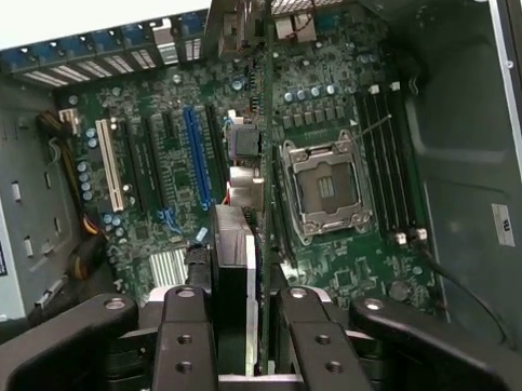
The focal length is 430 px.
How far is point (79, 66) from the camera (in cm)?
32.3
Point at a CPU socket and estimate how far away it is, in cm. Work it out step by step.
Pixel: (323, 173)
Endpoints: (317, 146), (334, 230)
Apparent size = √((334 - 317)² + (230 - 146)²) = 86 px
Physical size ≈ 8.2 cm
Distance from the camera = focal length × physical size / apparent size = 430 × 8.2 / 86 = 41.0 cm
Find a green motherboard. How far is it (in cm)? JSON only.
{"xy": [158, 121], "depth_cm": 40.6}
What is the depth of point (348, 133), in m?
0.409
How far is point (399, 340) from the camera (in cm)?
9.3
